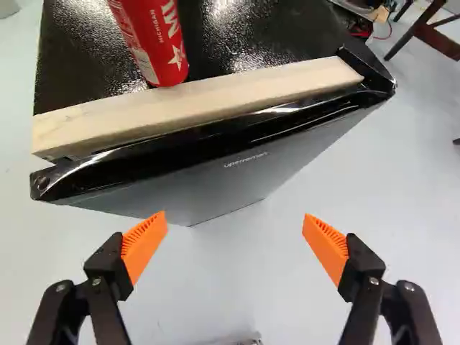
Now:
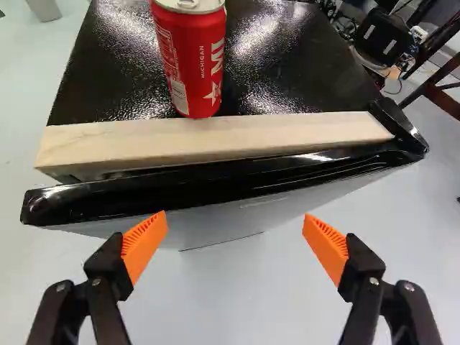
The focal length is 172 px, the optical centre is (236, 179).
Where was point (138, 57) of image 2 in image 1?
[102, 35]
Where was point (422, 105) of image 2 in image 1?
[416, 47]
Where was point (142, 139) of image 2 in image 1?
[121, 114]
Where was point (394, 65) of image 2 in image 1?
[381, 6]
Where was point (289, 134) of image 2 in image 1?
[259, 90]
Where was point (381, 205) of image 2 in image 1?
[376, 158]
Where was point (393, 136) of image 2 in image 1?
[363, 77]
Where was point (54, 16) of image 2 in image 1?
[13, 11]
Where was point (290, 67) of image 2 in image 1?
[256, 21]
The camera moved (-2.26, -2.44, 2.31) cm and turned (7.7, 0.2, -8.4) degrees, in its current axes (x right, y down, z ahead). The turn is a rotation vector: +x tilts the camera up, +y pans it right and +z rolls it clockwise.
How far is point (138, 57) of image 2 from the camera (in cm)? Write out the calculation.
Same point in image 1: (102, 35)
Lens distortion: small
Without the rotation = (102, 35) rotated by (-7.7, -0.2, 8.4) degrees = (133, 55)
Disparity in x = 133 - 138 = -5 px, too small to triangulate
Depth ≈ 24.5 cm
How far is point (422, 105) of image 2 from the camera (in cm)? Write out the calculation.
Same point in image 1: (416, 47)
Lens distortion: too large to triangulate
Depth ≈ 172.4 cm
